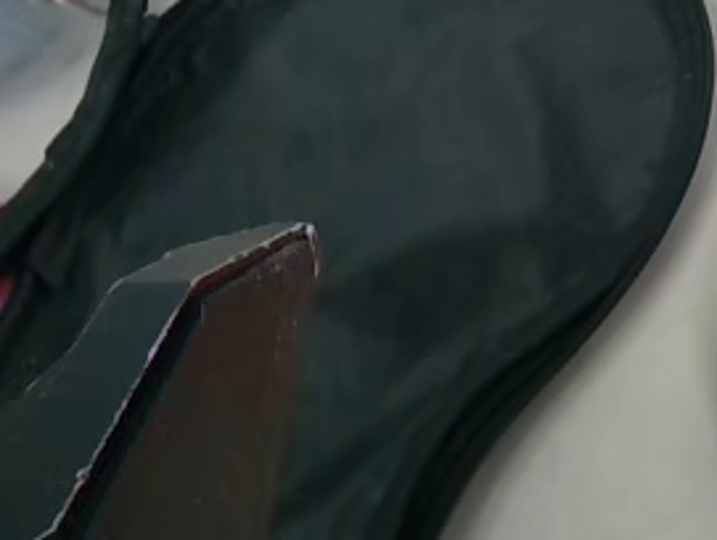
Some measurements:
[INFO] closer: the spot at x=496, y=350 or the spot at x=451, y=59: The spot at x=496, y=350.
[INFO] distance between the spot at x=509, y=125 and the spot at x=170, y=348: 194 millimetres.
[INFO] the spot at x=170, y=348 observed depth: 75 millimetres.
